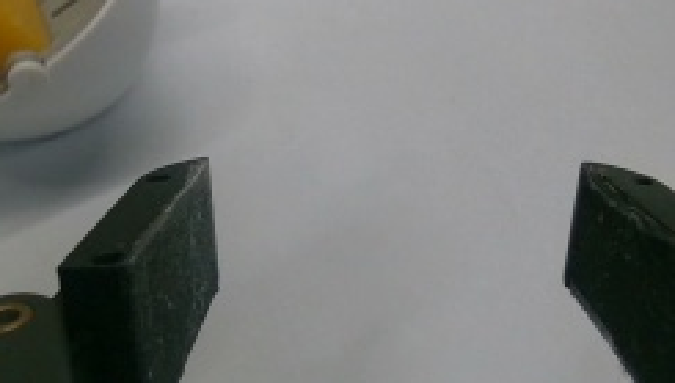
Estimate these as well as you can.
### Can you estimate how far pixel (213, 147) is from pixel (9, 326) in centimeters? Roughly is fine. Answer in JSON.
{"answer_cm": 14}

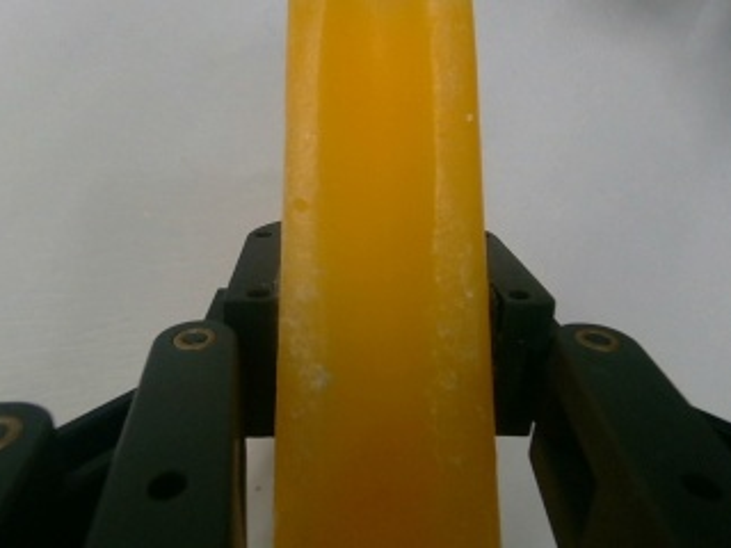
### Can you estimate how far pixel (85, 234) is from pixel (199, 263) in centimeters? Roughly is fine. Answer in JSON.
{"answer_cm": 3}

